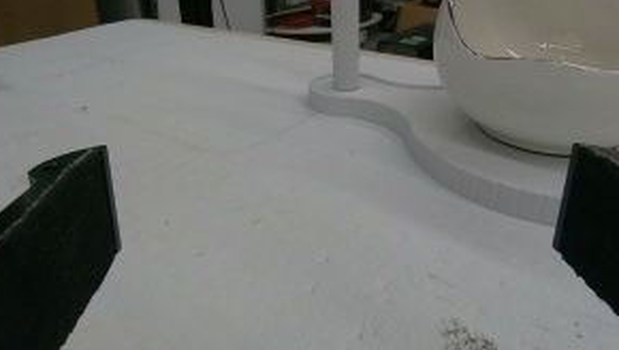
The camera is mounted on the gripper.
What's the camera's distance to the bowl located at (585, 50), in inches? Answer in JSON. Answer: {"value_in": 10.9}
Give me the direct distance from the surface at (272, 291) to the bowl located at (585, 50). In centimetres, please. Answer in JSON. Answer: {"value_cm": 23.4}
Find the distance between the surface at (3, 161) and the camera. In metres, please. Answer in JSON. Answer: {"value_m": 0.287}
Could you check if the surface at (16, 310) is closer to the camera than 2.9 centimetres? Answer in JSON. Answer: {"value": false}
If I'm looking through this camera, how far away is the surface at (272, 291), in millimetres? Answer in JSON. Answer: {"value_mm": 184}
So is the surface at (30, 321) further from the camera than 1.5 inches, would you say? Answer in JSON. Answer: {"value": true}
